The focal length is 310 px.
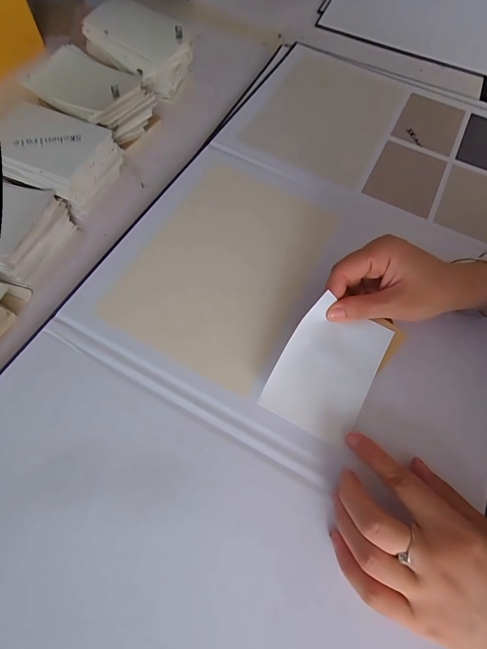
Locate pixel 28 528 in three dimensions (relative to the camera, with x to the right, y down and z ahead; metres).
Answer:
(-0.243, 0.231, 0.354)

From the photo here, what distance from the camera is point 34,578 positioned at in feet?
1.07

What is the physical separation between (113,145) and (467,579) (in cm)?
45.8

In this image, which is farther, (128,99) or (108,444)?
(108,444)

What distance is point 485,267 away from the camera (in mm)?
259

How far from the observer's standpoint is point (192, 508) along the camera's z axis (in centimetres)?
44.8

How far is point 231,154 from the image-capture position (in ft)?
1.24

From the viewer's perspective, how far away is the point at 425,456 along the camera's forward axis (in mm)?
246

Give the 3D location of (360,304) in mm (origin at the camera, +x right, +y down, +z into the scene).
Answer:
(97, -17, 259)

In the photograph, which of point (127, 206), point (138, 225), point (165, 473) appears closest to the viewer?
point (138, 225)

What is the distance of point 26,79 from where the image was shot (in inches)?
13.88

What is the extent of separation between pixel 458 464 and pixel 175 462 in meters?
0.38

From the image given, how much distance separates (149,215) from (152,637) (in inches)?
17.44

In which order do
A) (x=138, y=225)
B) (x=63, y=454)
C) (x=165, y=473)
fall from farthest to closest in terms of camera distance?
(x=165, y=473), (x=63, y=454), (x=138, y=225)

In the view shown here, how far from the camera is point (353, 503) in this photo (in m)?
0.20

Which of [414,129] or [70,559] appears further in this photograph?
[414,129]

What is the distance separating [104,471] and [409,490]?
39.1 centimetres

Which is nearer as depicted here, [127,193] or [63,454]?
[127,193]

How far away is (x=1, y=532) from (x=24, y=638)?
0.10 meters

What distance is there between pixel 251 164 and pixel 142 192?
0.442 feet

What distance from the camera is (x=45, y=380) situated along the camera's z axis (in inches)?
17.02

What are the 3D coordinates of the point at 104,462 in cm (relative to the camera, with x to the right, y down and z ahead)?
(-19.6, 19.4, 44.1)

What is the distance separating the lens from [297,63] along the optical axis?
45.6 centimetres
